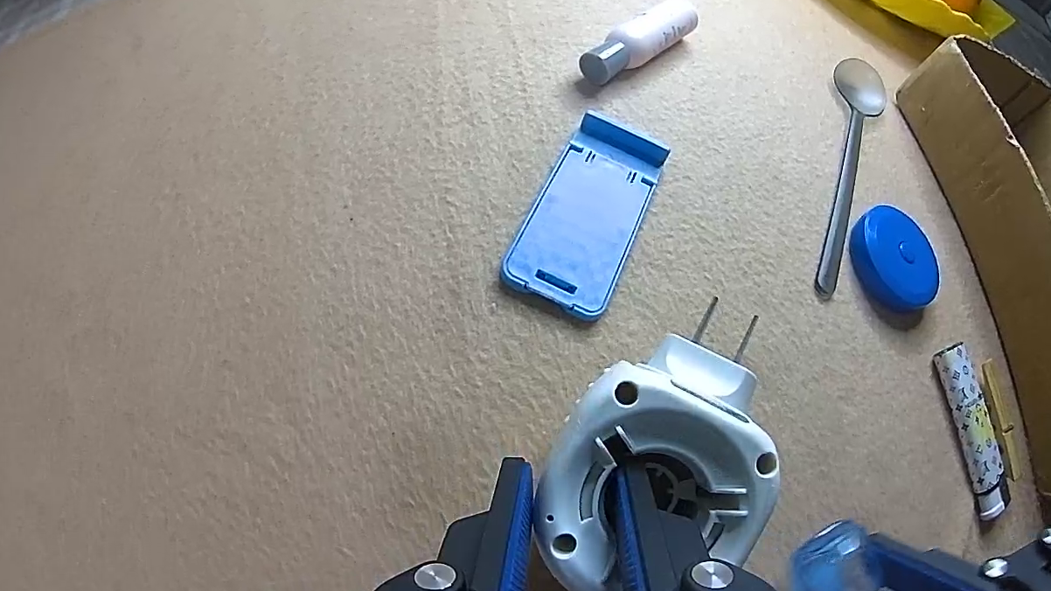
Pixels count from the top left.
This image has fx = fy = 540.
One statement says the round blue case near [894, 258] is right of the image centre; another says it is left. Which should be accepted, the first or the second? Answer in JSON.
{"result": "the first"}
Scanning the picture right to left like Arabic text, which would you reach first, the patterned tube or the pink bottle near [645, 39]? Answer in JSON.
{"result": "the patterned tube"}
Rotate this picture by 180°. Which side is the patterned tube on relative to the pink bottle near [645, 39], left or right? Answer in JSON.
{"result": "left"}
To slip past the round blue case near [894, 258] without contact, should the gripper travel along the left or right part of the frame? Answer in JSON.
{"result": "left"}
